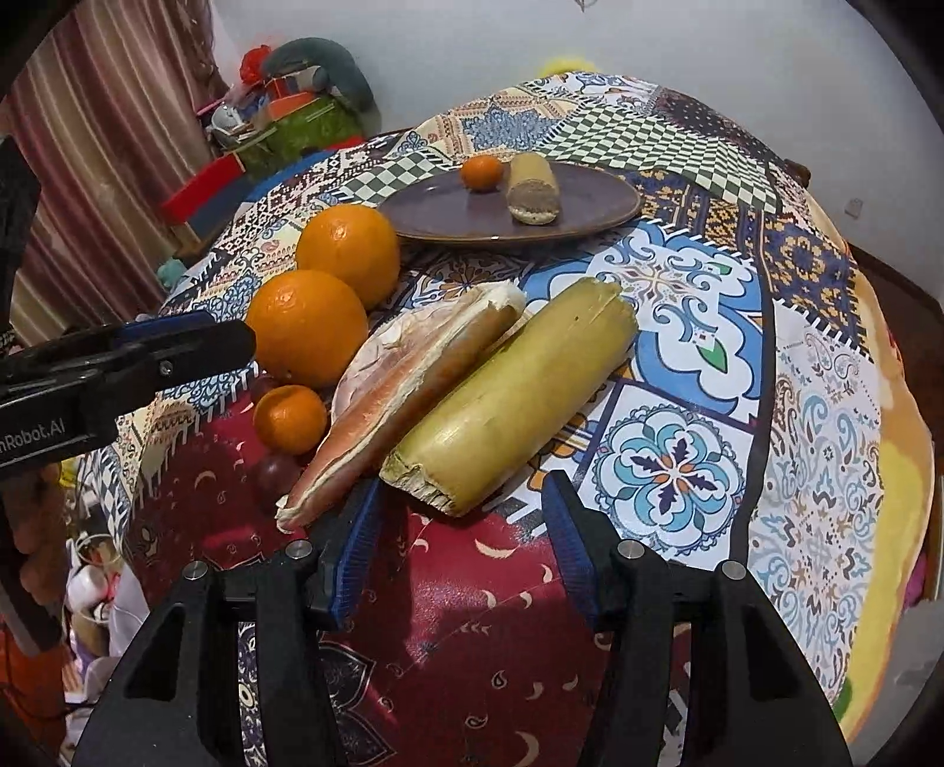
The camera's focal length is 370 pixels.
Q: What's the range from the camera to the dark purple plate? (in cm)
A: 25.4
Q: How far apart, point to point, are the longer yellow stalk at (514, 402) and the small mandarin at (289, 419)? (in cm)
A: 9.0
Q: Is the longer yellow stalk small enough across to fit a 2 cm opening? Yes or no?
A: no
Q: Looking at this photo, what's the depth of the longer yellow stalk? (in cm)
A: 11.4
